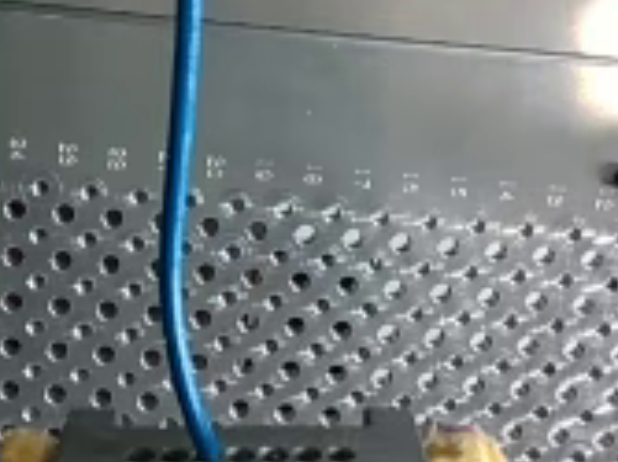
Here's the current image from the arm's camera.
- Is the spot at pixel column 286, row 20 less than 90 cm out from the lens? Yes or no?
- Yes.
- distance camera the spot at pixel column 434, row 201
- About 46.1 cm.
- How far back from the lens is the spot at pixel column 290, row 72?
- About 44.4 cm.
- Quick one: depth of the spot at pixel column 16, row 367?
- About 46.4 cm.
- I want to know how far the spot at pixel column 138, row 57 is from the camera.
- About 43.8 cm.
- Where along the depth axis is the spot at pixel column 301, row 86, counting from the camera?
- About 44.5 cm.
